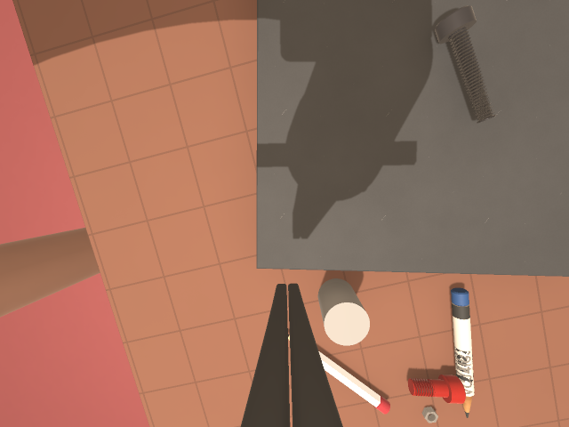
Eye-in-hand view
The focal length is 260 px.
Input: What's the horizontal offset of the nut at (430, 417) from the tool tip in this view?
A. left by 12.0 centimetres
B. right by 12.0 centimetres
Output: B
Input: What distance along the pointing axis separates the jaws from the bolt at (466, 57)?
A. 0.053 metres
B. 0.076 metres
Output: A
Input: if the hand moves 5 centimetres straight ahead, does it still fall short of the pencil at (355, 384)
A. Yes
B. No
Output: A
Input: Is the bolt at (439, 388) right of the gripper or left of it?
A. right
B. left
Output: A
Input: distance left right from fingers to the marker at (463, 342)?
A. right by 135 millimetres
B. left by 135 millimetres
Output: A
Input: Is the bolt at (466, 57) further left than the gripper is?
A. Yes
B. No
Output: B
